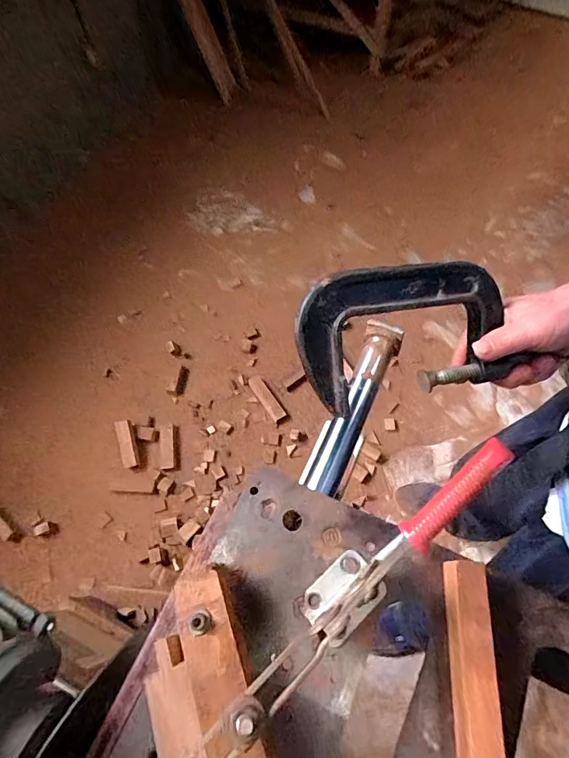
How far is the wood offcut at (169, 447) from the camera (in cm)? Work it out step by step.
Opposite edges: (168, 424), (168, 471)
Actual span ≈ 14.0 cm
Span in the image = 471 - 424 = 47 px
Focal length ≈ 430 px
Distance = focal length × actual span / span in the image = 430 × 14.0 / 47 = 128.1 cm
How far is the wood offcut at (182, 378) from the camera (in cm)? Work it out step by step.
Opposite edges: (185, 366), (178, 396)
Actual span ≈ 9.8 cm
Span in the image = √((185 - 178)² + (396 - 366)²) = 31 px
Distance = focal length × actual span / span in the image = 430 × 9.8 / 31 = 135.9 cm
